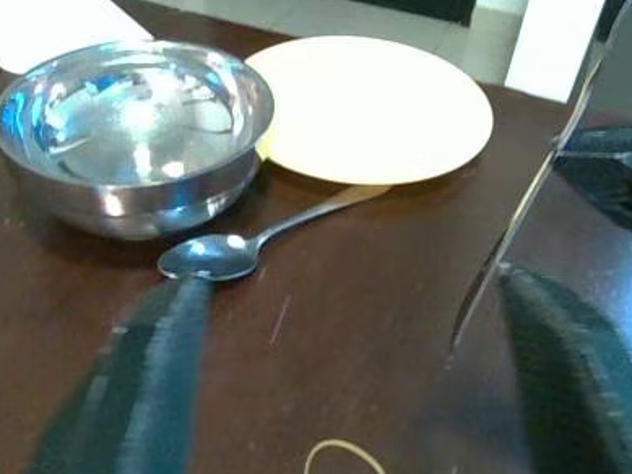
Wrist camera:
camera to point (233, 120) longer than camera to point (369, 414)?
yes
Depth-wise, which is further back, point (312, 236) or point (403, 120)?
point (403, 120)
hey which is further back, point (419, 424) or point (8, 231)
point (8, 231)
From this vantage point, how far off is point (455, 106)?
around 53.5 centimeters
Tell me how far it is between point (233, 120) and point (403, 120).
around 16.0 centimeters
